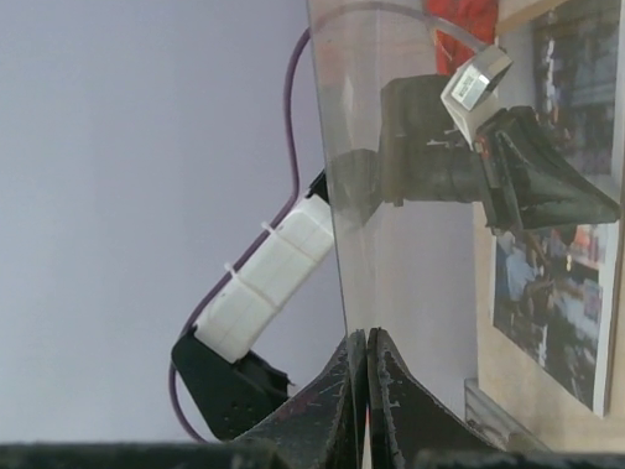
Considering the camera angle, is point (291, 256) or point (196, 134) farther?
point (196, 134)

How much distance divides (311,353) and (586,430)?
18.68 inches

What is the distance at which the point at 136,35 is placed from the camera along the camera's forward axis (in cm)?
86.1

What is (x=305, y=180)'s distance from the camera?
0.880 meters

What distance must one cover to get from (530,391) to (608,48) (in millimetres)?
406

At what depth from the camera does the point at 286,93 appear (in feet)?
2.851

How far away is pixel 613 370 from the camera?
0.454 metres

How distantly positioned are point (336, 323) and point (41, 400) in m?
0.472

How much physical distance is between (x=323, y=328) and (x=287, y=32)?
0.477 m

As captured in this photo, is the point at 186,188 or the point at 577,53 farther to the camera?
the point at 186,188

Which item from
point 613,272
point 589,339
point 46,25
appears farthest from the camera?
point 46,25

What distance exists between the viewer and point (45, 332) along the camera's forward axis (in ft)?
2.858

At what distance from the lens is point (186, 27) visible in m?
0.864

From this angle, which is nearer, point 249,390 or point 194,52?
point 249,390

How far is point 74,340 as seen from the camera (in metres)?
0.873

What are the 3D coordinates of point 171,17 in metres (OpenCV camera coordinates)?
(-0.211, -0.328, 0.863)

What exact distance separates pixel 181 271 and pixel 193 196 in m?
0.120

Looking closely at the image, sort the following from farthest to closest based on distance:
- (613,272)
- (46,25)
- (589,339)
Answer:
(46,25), (589,339), (613,272)

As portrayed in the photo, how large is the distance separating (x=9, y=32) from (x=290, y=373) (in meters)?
0.660

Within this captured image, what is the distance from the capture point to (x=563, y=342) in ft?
1.767

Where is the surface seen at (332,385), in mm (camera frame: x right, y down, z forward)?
(4, 28, 98)

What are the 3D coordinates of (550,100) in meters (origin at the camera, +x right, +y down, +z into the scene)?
(0.256, -0.145, 0.555)

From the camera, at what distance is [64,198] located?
0.865 metres
